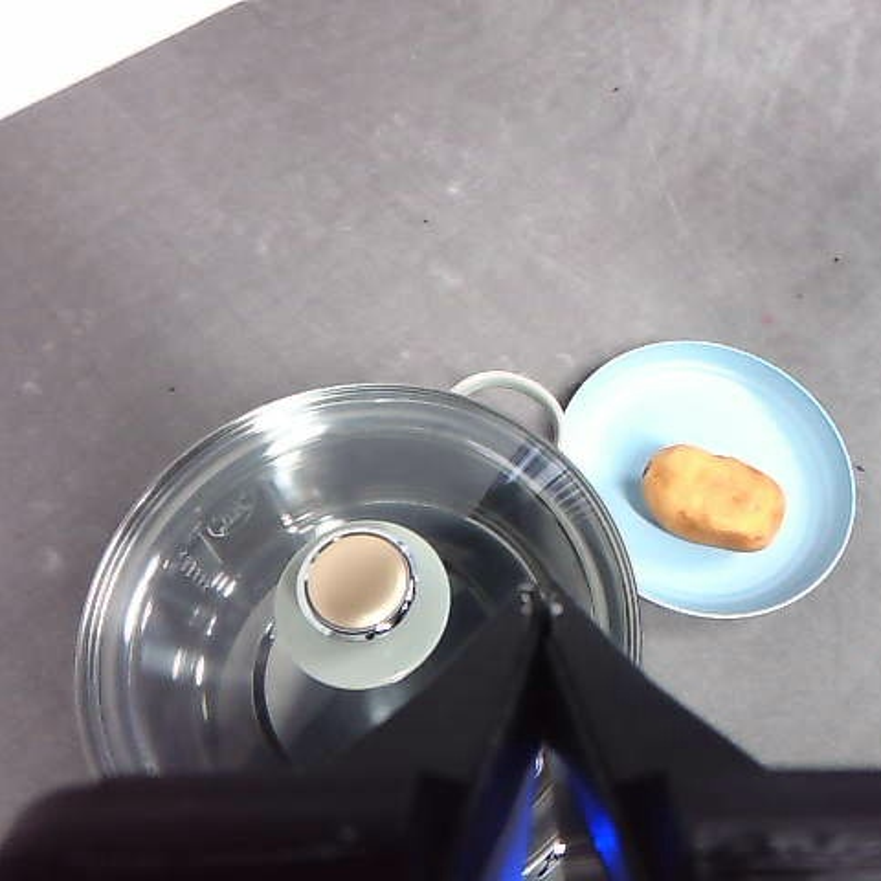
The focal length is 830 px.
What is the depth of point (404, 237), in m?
0.65
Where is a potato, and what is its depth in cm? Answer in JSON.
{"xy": [713, 500], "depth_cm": 50.7}
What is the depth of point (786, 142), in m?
0.73
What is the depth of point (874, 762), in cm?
49.9
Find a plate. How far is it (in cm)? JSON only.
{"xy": [713, 395], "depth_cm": 59.9}
